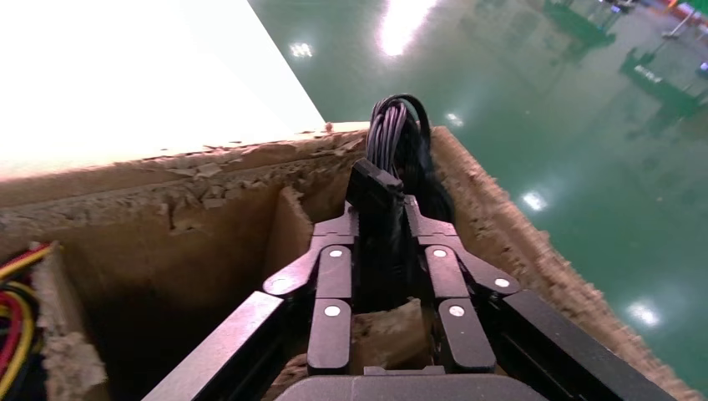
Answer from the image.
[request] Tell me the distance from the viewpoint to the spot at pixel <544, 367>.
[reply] Maybe 8.2 cm.
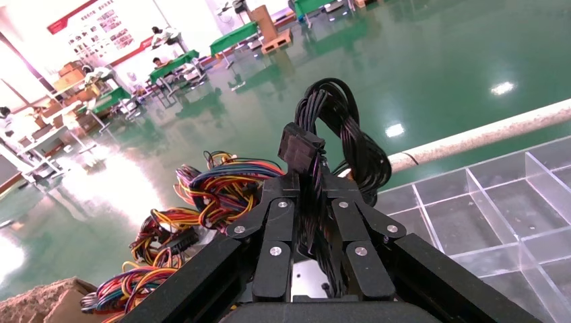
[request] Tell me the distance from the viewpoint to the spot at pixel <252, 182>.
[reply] Maybe 30.8 cm.
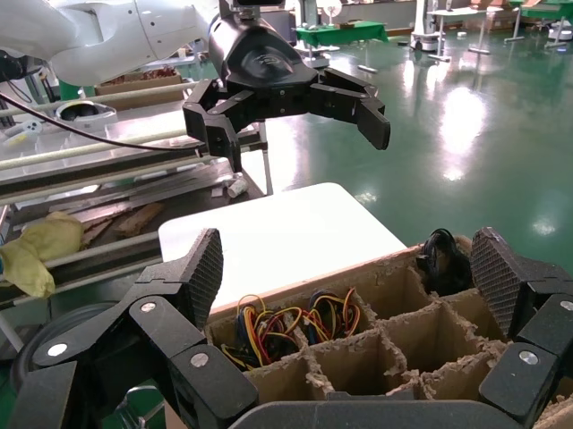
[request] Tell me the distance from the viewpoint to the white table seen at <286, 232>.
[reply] Maybe 106.2 cm.
